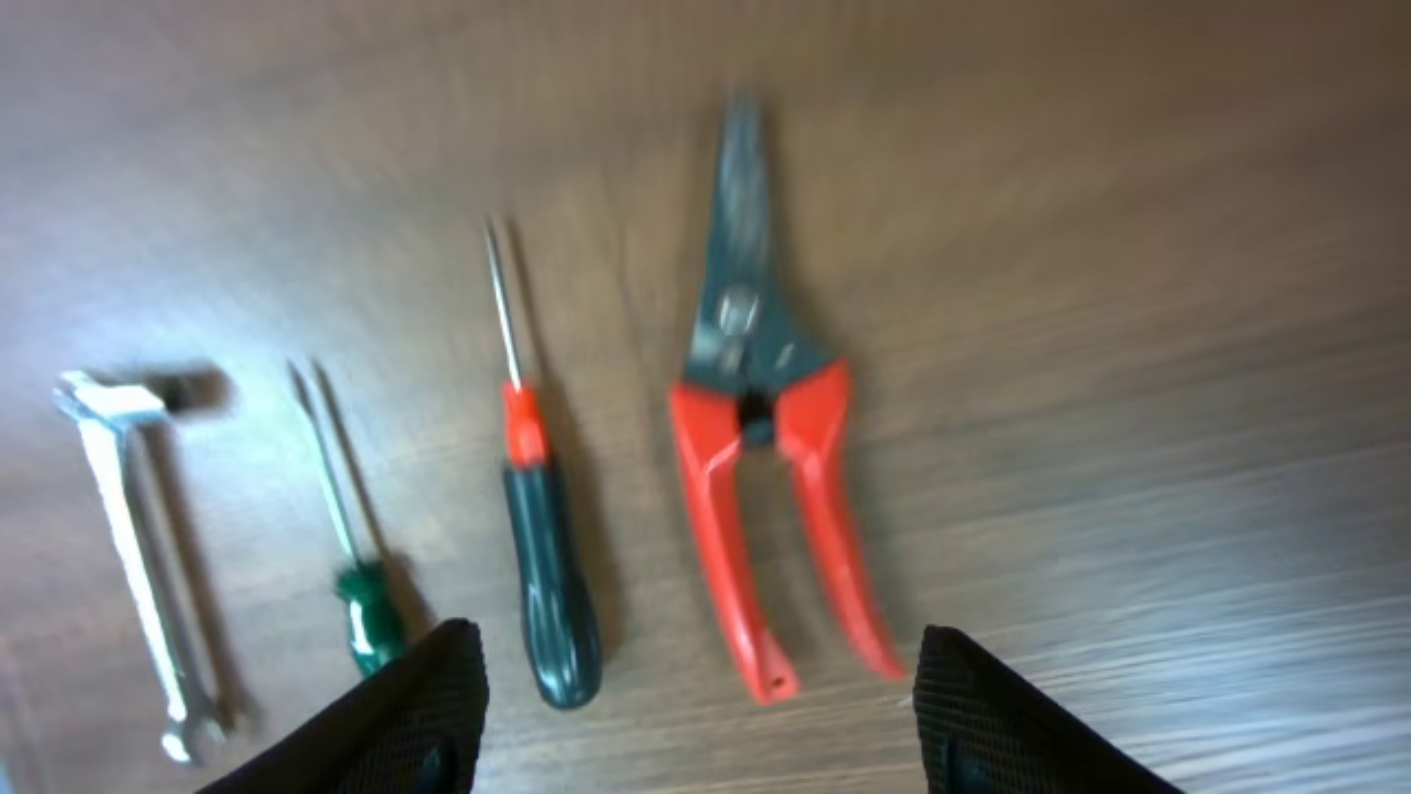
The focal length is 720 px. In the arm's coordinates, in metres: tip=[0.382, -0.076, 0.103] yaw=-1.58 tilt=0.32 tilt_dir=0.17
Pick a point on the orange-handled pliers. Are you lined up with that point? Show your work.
Orange-handled pliers: at (761, 389)
Where the gripper would land: (724, 472)
Gap right in the image ≈ 0.010 m
Gap up in the image ≈ 0.024 m
Image right, in the arm's axes = (cos(yaw), sin(yaw)) = (cos(-1.58), sin(-1.58)) = (-0.009, -1.000)
Image up, in the arm's axes = (-sin(yaw), cos(yaw)) = (1.000, -0.009)
Move = gap right × image right + gap up × image up = 0.010 × (-0.009, -1.000) + 0.024 × (1.000, -0.009) = (0.024, -0.010) m
Target = tip + move = (0.382, -0.076) + (0.024, -0.010) = (0.406, -0.086) m
Length of the move = √(0.024² + (-0.010)²) = 0.026 m
Lined up (within 0.02 m)? 0.026 ≥ 0.02, so no
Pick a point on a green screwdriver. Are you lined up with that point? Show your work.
Green screwdriver: at (360, 585)
Where the gripper would land: (724, 472)
Gap right in the image ≈ -0.113 m
Gap up in the image ≈ -0.039 m
Image right, in the arm's axes = (cos(yaw), sin(yaw)) = (cos(-1.58), sin(-1.58)) = (-0.009, -1.000)
Image up, in the arm's axes = (-sin(yaw), cos(yaw)) = (1.000, -0.009)
Move = gap right × image right + gap up × image up = -0.113 × (-0.009, -1.000) + (-0.039) × (1.000, -0.009) = (-0.038, 0.113) m
Target = tip + move = (0.382, -0.076) + (-0.038, 0.113) = (0.344, 0.037) m
Length of the move = √((-0.038)² + 0.113²) = 0.119 m
Lined up (within 0.02 m)? 0.119 ≥ 0.02, so no
